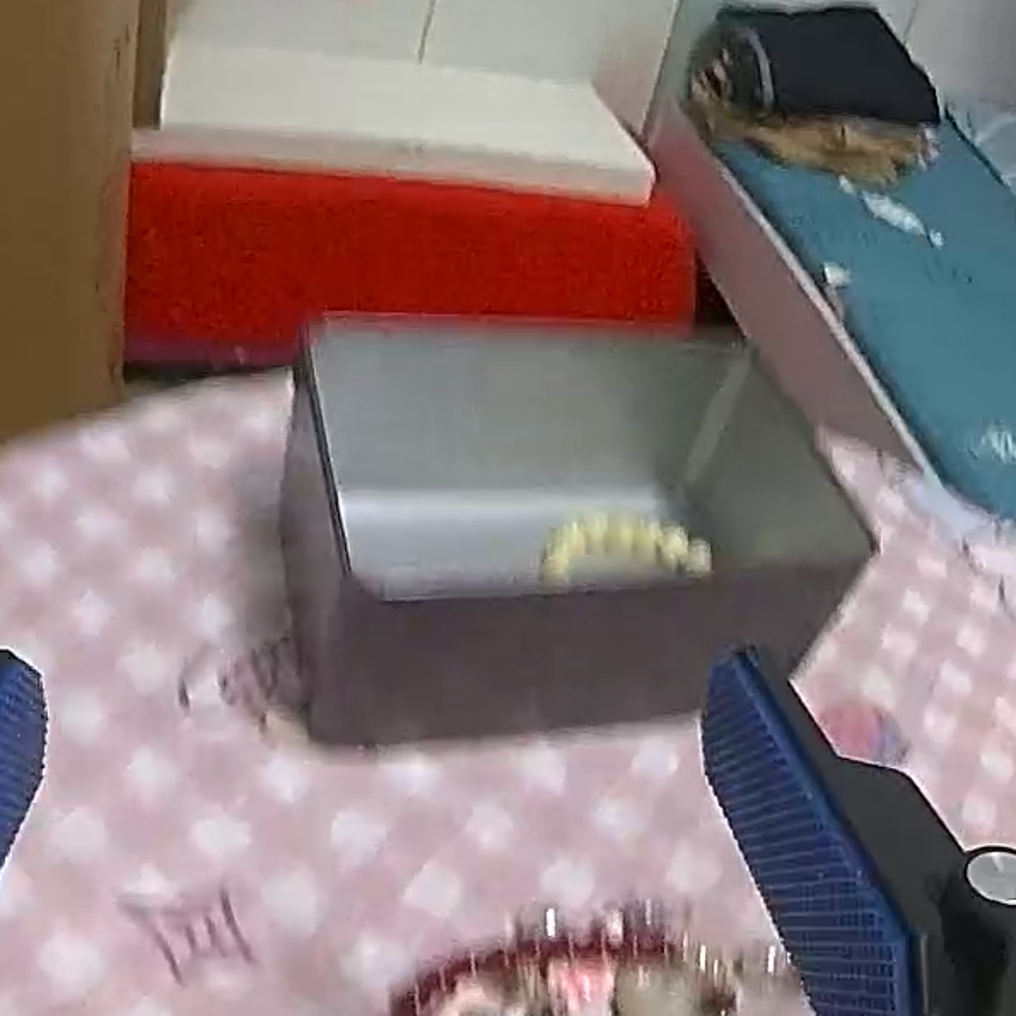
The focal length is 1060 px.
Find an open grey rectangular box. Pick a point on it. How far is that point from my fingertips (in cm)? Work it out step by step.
Where the fingertips would meet: at (382, 665), depth ≈ 13.1 cm
Open grey rectangular box: at (550, 665), depth ≈ 25.1 cm
Ahead = object depth - fingertip depth = 25.1 - 13.1 = 12.0 cm
Right of the fingertips ≈ 4.1 cm
Down from the fingertips ≈ 3.3 cm
Total distance = √(ahead² + right² + down²) = √(12.0² + 4.1² + 3.3²) = 13.1 cm
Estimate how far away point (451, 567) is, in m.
0.318
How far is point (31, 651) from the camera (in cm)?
27.1
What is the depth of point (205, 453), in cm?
34.3
